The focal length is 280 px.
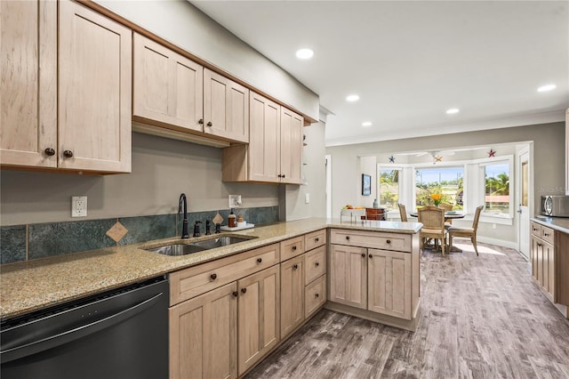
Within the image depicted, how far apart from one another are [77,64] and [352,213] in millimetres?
2675

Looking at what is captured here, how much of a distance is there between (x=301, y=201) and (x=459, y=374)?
7.48 ft

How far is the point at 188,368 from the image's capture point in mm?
1488

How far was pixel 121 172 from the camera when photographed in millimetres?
1534

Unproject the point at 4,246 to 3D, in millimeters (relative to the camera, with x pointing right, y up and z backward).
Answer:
(-1363, -279, -1361)

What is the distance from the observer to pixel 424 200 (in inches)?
323

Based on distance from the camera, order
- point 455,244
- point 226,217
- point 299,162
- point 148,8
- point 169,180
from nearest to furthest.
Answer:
point 148,8 < point 169,180 < point 226,217 < point 299,162 < point 455,244

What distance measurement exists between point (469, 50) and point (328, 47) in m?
1.28

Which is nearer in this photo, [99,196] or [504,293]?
[99,196]

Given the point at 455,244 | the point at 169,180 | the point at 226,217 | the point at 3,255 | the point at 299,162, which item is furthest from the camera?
the point at 455,244

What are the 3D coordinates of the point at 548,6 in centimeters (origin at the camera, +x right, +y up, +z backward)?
(183, 127, -195)

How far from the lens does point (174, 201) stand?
2.19 metres

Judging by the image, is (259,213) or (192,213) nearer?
(192,213)

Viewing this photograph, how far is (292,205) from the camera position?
11.4 feet

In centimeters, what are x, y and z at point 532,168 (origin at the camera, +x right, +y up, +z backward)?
(406, 34, -459)

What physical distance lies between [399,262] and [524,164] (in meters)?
5.07

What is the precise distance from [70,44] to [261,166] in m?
1.61

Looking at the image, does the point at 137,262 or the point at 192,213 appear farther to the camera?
the point at 192,213

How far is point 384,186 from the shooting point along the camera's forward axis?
27.8 feet

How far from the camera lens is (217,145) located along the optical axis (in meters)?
2.44

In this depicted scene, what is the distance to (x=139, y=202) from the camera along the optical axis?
195 centimetres

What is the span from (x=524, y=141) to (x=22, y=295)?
620 centimetres

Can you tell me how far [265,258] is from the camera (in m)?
2.06
